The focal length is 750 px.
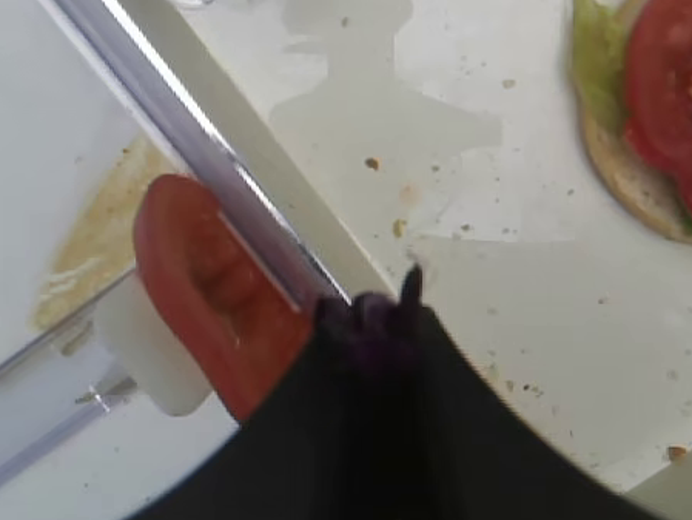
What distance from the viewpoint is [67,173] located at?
246 millimetres

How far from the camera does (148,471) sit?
0.278 m

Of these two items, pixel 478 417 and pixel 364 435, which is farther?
pixel 364 435

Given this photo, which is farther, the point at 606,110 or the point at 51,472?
the point at 51,472

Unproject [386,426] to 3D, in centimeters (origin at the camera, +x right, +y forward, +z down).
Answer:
(0.6, 10.9, 2.3)

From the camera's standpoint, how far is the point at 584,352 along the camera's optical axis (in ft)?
0.858

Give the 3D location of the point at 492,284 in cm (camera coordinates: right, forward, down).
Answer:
(4.9, 25.4, 0.8)

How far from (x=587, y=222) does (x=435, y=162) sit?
0.055 meters

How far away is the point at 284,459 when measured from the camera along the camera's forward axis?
0.252 ft

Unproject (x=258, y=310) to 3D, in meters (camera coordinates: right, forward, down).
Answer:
(-0.027, 0.236, 0.015)

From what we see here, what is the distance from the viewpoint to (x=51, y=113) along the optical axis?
0.241 meters

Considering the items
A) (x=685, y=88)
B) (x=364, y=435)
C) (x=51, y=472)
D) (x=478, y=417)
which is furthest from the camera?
(x=51, y=472)

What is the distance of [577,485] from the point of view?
0.070 m

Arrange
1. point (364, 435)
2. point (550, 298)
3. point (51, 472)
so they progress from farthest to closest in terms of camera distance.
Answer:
point (51, 472), point (550, 298), point (364, 435)

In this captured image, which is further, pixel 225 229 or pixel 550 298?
pixel 550 298

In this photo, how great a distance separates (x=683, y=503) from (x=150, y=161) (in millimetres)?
214

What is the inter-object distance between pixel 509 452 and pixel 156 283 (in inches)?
5.60

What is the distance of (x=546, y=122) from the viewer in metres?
0.238

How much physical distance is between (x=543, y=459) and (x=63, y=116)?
208 millimetres

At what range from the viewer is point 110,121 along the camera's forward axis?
0.241 metres

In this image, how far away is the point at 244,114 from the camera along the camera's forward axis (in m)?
0.234

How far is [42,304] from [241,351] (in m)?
0.088

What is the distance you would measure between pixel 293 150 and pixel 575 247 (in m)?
0.099
